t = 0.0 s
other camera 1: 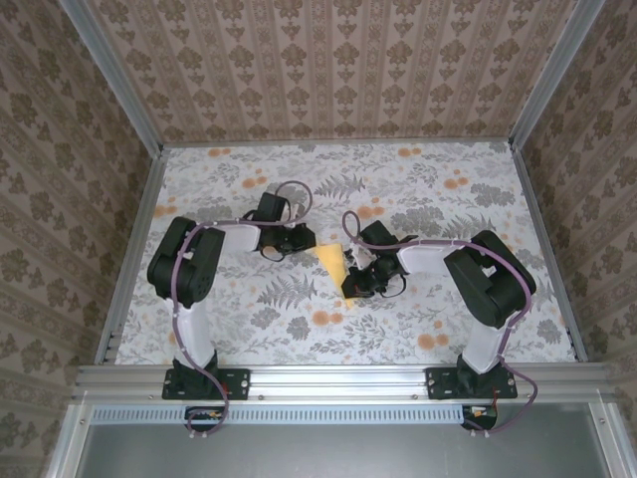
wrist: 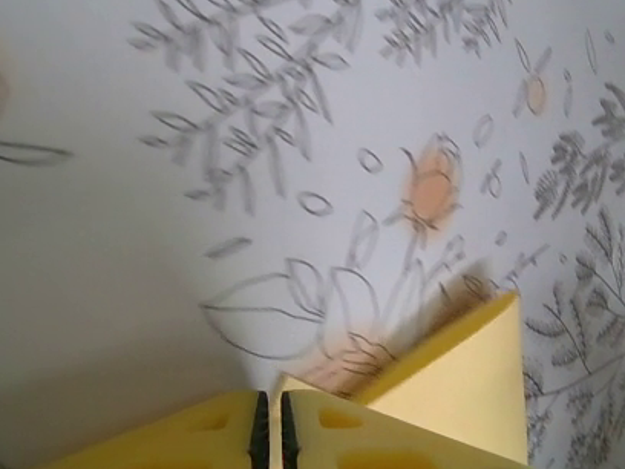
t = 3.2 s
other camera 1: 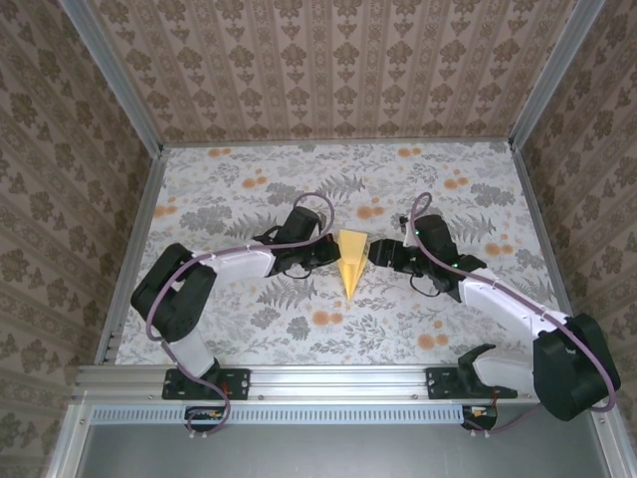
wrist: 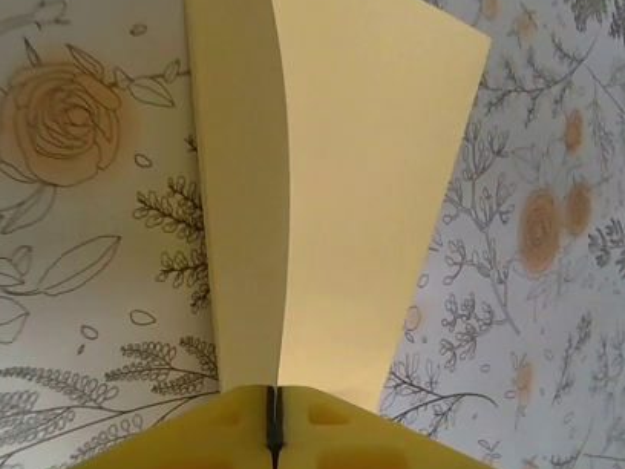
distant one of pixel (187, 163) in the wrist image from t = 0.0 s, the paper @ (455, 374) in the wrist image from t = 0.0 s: The paper @ (455, 374) in the wrist image from t = 0.0 s.
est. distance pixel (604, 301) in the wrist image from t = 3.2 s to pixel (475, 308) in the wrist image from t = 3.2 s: 5 inches.
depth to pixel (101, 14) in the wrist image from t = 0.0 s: 3 inches.
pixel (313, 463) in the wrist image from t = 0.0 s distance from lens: 3 inches.
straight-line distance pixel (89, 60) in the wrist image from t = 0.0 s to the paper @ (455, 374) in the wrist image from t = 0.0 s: 4 inches.
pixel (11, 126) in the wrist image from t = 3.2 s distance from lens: 4 inches.
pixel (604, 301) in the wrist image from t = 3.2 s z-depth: 13 inches.
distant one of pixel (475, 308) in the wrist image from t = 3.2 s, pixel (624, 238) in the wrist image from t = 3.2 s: Pixel (624, 238) in the wrist image from t = 3.2 s.
